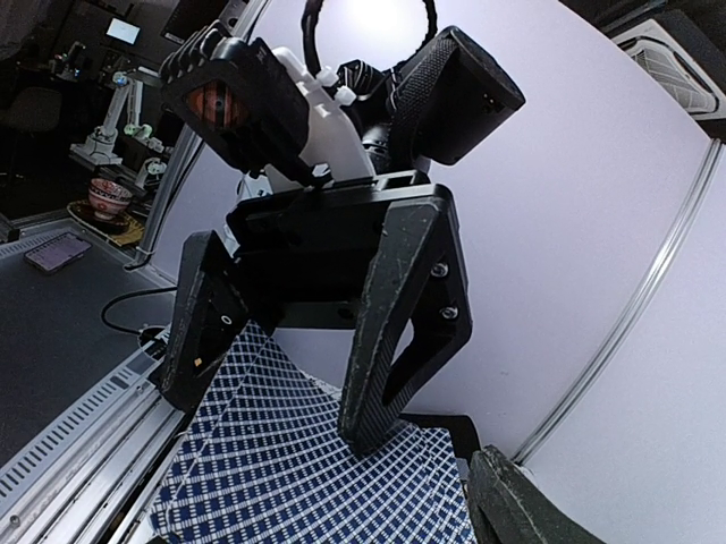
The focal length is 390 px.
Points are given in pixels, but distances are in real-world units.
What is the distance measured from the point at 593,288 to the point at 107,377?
0.93 m

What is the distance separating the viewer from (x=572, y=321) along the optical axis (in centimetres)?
77.1

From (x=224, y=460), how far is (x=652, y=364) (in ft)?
2.82

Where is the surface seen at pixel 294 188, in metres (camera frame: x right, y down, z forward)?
(-0.031, -0.036, 0.168)

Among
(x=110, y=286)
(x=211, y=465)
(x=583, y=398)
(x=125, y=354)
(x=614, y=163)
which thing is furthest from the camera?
(x=583, y=398)

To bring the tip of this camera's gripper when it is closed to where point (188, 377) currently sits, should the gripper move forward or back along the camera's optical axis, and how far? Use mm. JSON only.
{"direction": "forward", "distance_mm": 44}

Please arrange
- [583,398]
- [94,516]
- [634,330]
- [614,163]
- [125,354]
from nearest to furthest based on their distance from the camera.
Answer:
[94,516] → [125,354] → [614,163] → [634,330] → [583,398]

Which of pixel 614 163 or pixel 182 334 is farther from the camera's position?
pixel 614 163

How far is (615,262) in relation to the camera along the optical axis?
732 millimetres

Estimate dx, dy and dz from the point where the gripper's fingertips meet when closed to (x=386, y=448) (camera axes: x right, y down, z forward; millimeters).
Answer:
(5, -2, 8)

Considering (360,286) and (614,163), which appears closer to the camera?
(360,286)

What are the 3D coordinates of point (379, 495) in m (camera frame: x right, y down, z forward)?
(0.003, 0.053, 0.080)

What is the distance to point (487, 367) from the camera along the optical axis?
2.654 ft

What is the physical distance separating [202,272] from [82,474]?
0.37m

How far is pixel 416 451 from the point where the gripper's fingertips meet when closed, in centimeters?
1.8

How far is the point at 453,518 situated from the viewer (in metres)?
0.08

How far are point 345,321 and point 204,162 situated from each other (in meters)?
0.68

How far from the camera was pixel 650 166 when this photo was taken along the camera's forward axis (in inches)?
26.44

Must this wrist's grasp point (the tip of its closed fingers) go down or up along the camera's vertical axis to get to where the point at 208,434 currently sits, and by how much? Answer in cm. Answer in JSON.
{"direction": "up", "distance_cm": 1.7}

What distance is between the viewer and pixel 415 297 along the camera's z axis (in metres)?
0.12

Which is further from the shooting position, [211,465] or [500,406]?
[500,406]

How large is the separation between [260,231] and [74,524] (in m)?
0.38

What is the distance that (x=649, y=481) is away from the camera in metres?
0.49

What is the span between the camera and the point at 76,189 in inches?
84.26

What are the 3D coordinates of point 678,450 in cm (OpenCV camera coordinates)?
(54.8, 31.5, 46.7)

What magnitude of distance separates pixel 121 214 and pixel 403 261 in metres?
0.96

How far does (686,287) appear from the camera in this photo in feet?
2.06
